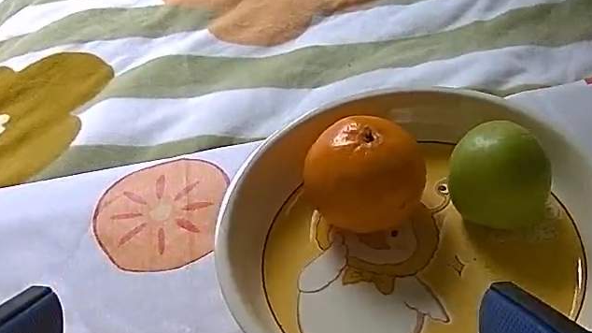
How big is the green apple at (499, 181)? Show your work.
True size ≈ 5.3 cm
Opposite edges: (496, 228), (503, 121)
Size in pixels = √((503 − 496)² + (228 − 121)²) = 107 px
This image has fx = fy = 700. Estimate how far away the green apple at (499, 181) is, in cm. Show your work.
Depth = focal length × true size ÷ size in pixels = 700 × 5.3 ÷ 107 = 34.7 cm
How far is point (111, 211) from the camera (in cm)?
39.2
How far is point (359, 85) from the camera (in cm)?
74.2
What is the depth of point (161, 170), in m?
0.416
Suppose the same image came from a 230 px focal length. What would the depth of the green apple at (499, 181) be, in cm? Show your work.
Depth = focal length × true size ÷ size in pixels = 230 × 5.3 ÷ 107 = 11.4 cm
